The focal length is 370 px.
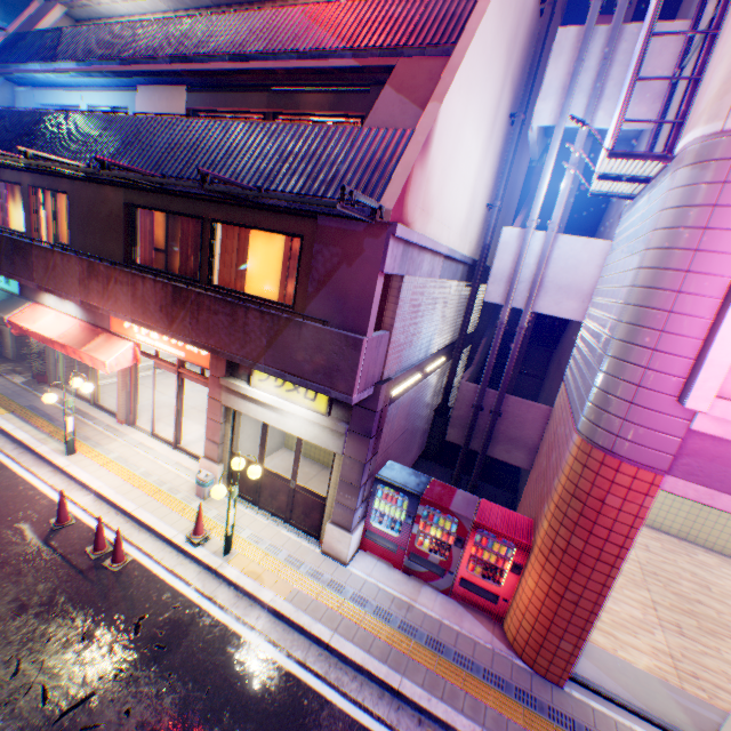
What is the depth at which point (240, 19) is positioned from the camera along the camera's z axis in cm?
925

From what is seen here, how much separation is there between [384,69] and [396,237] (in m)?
3.97

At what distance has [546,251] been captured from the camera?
9.47 m

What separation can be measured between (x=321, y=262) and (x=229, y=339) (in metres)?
2.61

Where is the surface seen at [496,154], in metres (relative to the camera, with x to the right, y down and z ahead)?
(3.91, -6.30, 10.92)

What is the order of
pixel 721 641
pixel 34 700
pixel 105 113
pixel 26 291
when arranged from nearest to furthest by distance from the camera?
pixel 34 700
pixel 721 641
pixel 105 113
pixel 26 291

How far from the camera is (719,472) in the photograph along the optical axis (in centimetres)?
513

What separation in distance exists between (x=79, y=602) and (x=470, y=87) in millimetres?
12158

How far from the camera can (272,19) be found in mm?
8844

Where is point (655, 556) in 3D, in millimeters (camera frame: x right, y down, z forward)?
(8485, 5607, 10711)

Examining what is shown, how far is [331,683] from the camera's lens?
6.19 metres

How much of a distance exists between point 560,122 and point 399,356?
23.0ft

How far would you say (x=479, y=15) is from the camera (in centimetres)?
673

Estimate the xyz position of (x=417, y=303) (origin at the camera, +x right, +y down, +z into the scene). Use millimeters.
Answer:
(1146, -1373, 8062)

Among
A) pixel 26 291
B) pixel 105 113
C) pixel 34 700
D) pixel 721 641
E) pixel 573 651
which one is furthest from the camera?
pixel 26 291

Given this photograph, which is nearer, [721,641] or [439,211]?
[439,211]

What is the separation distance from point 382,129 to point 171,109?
27.4ft

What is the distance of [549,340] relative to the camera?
50.6 ft

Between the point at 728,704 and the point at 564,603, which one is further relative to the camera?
the point at 728,704

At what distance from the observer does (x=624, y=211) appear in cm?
870

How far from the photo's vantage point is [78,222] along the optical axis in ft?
35.9

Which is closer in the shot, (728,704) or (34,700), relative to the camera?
(34,700)

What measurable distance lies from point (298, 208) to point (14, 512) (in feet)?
30.6
